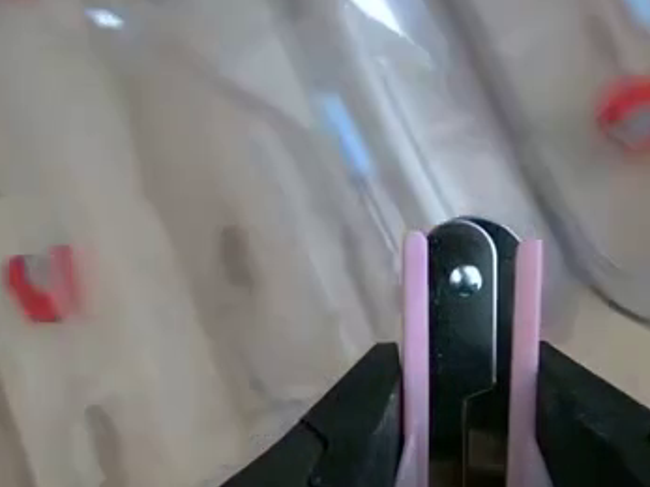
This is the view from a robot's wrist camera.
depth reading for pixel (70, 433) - 32.1 centimetres
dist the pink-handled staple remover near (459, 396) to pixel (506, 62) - 19.4 centimetres
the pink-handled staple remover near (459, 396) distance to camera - 9.4 centimetres
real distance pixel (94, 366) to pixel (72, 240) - 6.5 centimetres
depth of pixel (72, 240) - 32.9 centimetres
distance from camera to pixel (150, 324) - 30.8 centimetres
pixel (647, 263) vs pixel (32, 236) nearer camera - Pixel (647, 263)
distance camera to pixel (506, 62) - 25.1 centimetres
